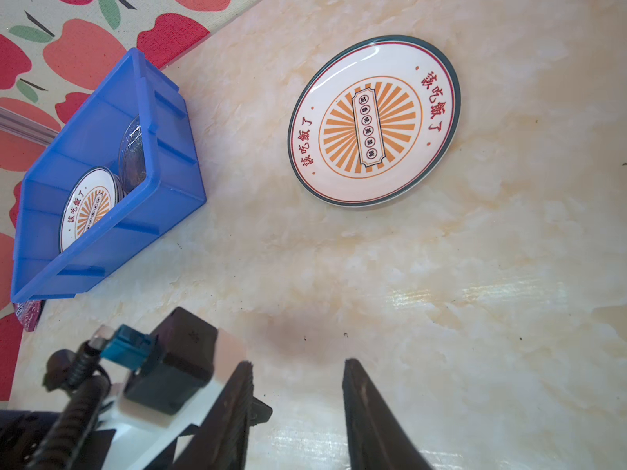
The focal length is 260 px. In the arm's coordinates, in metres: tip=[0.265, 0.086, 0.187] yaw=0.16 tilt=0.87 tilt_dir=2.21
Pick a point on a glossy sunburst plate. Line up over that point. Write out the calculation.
Glossy sunburst plate: at (377, 108)
Going straight down, the gripper lands at: (385, 331)
Error right in the picture ≈ 0.014 m, ignoring height (the point only appears left of the landing spot because of the viewpoint)
Error up in the picture ≈ 0.214 m
Picture right, in the arm's axes = (cos(yaw), sin(yaw)) = (cos(0.16), sin(0.16)) = (0.987, 0.159)
Picture up, in the arm's axes = (-sin(yaw), cos(yaw)) = (-0.159, 0.987)
Move = error right · picture right + error up · picture up = 0.014 · (0.987, 0.159) + 0.214 · (-0.159, 0.987) = (-0.020, 0.213) m
Goal = tip + move = (0.265, 0.086) + (-0.020, 0.213) = (0.245, 0.299) m
Length of the move = √((-0.020)² + 0.213²) = 0.214 m
Lined up already (within 0.02 m)? 0.214 ≥ 0.02, so no
